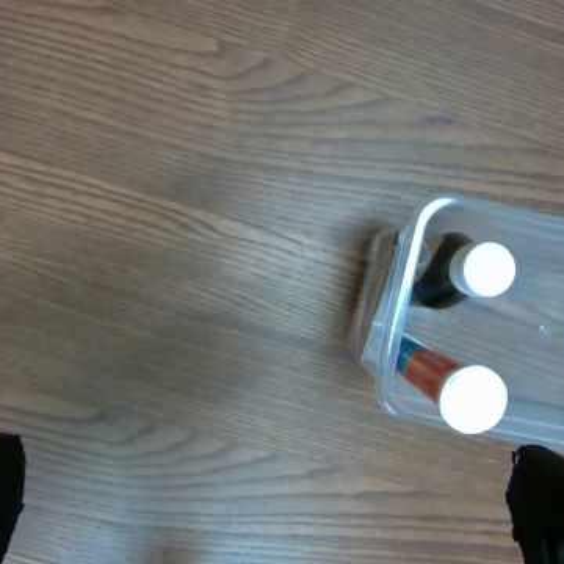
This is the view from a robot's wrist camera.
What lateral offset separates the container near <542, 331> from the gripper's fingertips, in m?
right by 0.218 m
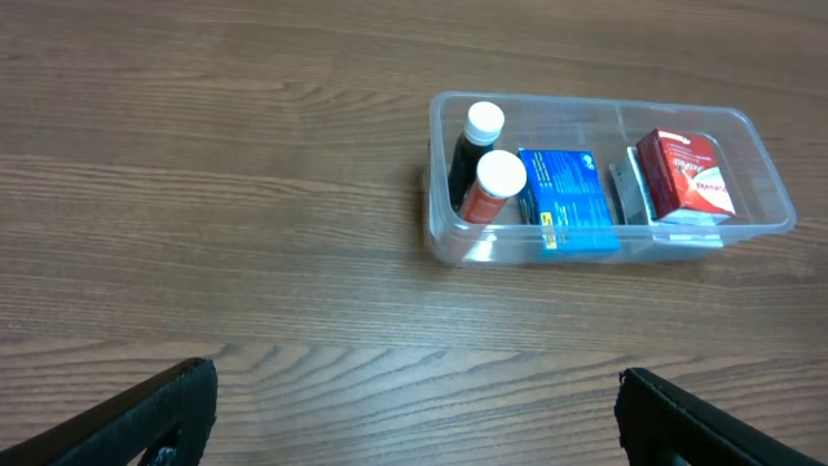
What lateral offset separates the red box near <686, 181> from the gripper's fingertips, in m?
right by 0.248 m
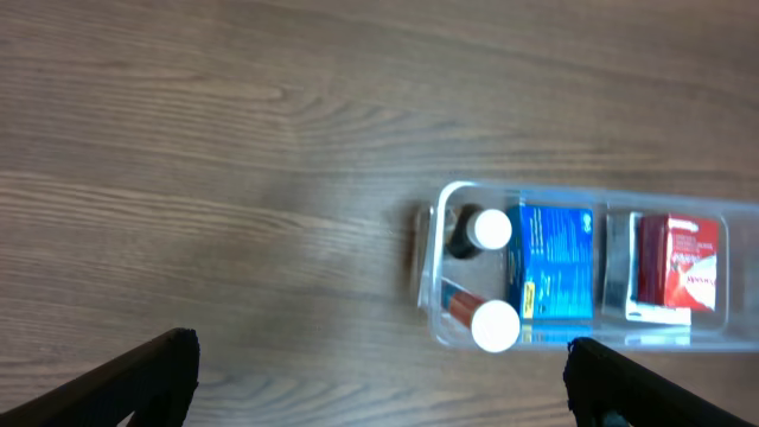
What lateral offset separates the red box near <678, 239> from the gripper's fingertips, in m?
right by 0.275 m
